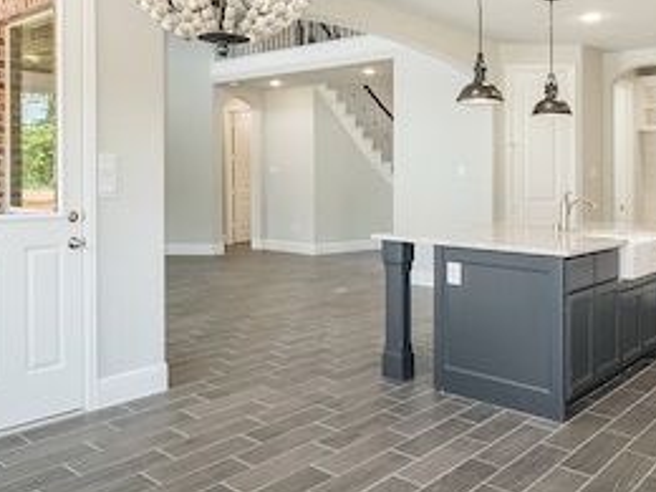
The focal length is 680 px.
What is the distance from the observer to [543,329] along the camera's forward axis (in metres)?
3.80

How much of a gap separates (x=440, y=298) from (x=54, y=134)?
2400mm

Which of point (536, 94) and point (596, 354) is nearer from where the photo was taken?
point (596, 354)

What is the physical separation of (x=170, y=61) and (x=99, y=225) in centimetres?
678

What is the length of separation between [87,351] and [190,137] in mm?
6851

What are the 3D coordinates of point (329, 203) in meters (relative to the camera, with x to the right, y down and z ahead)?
(-0.04, -0.72, 10.61)

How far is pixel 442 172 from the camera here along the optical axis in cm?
783

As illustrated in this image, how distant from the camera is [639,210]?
9811 mm

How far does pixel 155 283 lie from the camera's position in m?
4.00

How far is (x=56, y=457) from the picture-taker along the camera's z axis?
312 centimetres

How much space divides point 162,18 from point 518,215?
6.66m

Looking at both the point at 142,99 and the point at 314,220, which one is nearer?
the point at 142,99

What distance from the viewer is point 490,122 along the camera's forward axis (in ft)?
24.3

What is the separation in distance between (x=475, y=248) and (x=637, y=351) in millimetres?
1567

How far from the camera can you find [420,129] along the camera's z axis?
795 centimetres

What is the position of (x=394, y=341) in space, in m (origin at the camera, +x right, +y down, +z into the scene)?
(0.38, 0.57, 4.40)

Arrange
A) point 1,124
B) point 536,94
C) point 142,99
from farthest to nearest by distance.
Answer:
point 536,94 > point 142,99 > point 1,124

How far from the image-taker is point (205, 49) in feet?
32.0

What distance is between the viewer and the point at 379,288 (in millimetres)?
7689

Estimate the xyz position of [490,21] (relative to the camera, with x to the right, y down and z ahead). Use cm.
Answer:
(152, -217, 648)

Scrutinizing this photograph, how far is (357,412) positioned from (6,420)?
5.98 feet

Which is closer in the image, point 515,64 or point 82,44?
point 82,44

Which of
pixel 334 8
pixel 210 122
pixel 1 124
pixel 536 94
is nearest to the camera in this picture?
pixel 1 124
